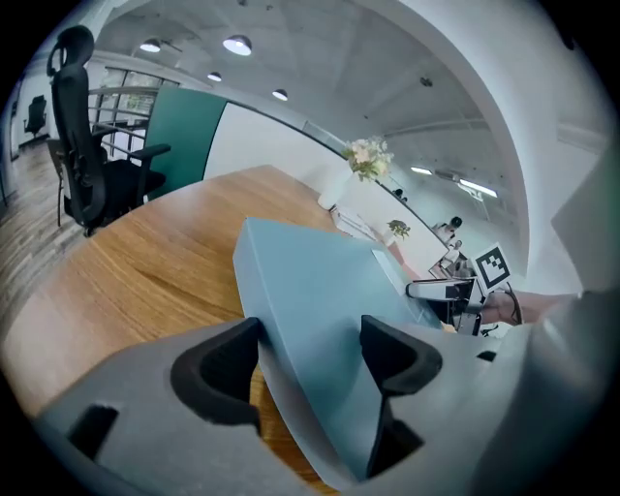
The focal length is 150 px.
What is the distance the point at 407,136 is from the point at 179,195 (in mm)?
6026

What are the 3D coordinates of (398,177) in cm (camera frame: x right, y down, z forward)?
(371.7, -284.8, 520.0)

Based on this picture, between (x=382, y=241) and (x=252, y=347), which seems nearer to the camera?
(x=252, y=347)

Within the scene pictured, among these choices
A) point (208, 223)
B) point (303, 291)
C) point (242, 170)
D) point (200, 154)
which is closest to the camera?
point (303, 291)

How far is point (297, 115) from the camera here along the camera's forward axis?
4342mm

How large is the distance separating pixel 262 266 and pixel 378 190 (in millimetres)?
827

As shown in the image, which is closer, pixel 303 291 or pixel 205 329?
pixel 205 329

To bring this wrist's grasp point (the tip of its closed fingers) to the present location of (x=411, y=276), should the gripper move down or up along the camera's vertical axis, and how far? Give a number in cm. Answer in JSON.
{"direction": "down", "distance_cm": 4.3}

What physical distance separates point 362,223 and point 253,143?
668 millimetres

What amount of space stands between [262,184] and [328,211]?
276mm

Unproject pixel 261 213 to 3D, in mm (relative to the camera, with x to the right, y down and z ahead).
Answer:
(-98, -66, 285)

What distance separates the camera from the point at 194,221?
17.6 centimetres

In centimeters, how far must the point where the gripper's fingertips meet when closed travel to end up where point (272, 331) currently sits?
3.9

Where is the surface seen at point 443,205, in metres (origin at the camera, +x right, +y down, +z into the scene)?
(4.721, -1.418, 3.979)

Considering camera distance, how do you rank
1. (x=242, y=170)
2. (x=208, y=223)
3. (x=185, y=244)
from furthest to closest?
(x=242, y=170), (x=208, y=223), (x=185, y=244)

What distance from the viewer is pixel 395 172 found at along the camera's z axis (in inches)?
201.57

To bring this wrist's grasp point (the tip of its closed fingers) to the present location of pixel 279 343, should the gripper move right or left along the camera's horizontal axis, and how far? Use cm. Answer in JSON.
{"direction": "left", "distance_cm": 2.8}

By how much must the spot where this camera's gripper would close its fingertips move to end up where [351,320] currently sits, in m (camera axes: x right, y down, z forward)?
(0.028, 0.011, 0.005)

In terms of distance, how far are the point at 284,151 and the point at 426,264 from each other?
1.335 meters

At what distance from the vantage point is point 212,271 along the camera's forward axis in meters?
0.144

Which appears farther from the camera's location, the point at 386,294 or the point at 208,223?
the point at 208,223

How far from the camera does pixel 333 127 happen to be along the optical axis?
176.67 inches

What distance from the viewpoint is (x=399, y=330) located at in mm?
75

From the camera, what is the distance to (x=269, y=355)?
0.093 m

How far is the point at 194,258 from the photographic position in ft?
0.464

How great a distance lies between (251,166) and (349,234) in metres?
0.624

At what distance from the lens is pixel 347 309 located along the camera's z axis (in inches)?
4.70
